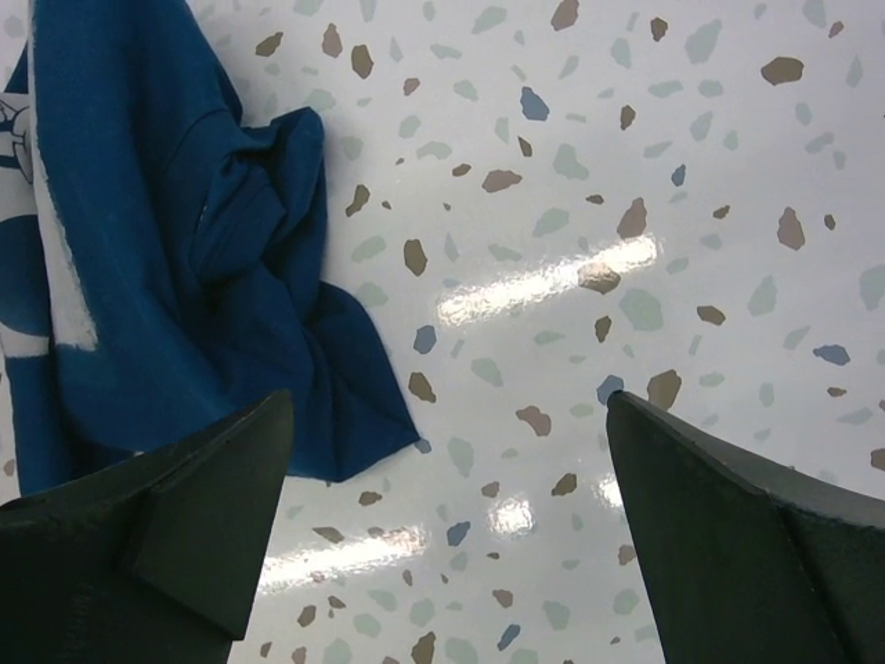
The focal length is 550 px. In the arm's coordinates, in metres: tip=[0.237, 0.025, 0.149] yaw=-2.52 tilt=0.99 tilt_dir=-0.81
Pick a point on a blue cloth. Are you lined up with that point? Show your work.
Blue cloth: at (185, 238)
Spot straight below the gripper: (504, 401)
Gap right in the picture ≈ -0.137 m
Gap up in the picture ≈ 0.073 m
Picture right, in the arm's axes = (cos(yaw), sin(yaw)) = (cos(-2.52), sin(-2.52)) = (-0.813, -0.582)
Picture up, in the arm's axes = (-sin(yaw), cos(yaw)) = (0.582, -0.813)
Move = gap right × picture right + gap up × picture up = -0.137 × (-0.813, -0.582) + 0.073 × (0.582, -0.813) = (0.154, 0.020) m
Target = tip + move = (0.237, 0.025) + (0.154, 0.020) = (0.391, 0.045) m
Length of the move = √(0.154² + 0.020²) = 0.155 m
Lined up (within 0.02 m)? 0.155 ≥ 0.02, so no
